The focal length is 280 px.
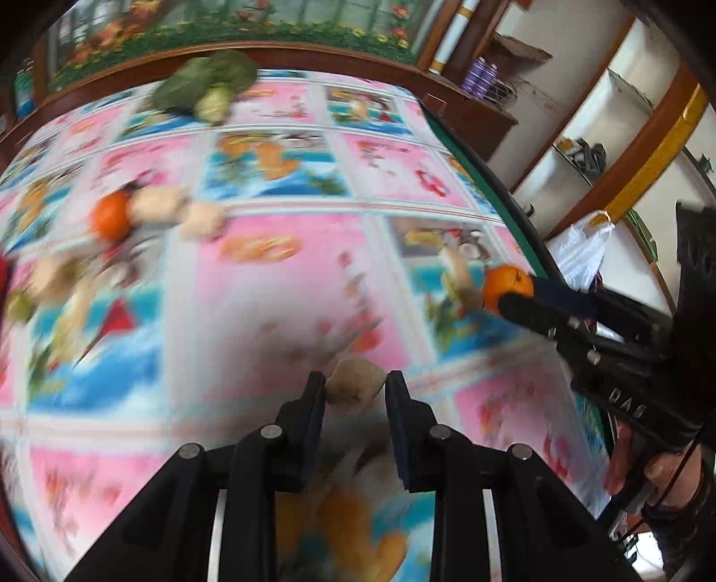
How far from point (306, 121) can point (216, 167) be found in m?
0.142

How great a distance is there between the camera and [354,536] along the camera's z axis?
4.10 inches

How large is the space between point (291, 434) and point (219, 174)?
0.211 metres

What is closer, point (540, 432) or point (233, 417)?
point (233, 417)

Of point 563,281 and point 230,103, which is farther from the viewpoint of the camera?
point 563,281

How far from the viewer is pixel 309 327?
0.154m

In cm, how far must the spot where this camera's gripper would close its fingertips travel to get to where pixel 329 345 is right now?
2.9

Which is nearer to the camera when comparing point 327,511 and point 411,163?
point 327,511

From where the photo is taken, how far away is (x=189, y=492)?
0.156 ft

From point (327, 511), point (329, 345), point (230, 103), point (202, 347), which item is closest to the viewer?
point (327, 511)

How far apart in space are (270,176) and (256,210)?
4.5cm

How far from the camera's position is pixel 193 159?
7.65 inches

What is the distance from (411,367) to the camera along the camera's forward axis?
0.525 feet

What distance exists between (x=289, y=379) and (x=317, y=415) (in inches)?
1.88

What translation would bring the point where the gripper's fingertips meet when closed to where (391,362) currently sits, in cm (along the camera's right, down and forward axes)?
(2.2, -0.3, 2.8)

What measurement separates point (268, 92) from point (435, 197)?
27.9 centimetres

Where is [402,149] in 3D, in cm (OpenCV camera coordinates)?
(6.0, -19.5, 29.5)

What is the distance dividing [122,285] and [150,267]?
23 mm

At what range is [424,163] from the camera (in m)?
0.293

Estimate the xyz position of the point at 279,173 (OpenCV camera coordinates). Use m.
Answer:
(-0.064, -0.116, 0.210)

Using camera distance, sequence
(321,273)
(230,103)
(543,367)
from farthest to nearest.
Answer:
(230,103), (543,367), (321,273)

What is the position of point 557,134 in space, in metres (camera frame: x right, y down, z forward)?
(0.819, -0.701, 0.710)

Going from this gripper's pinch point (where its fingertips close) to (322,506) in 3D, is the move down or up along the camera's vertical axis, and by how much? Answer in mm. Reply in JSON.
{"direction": "down", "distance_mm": 62}

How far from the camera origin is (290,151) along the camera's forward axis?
231mm

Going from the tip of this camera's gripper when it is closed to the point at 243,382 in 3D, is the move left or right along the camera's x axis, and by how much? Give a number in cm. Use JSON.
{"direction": "left", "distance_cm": 5.6}

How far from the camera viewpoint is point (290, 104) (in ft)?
0.943

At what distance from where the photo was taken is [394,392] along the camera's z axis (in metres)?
0.100
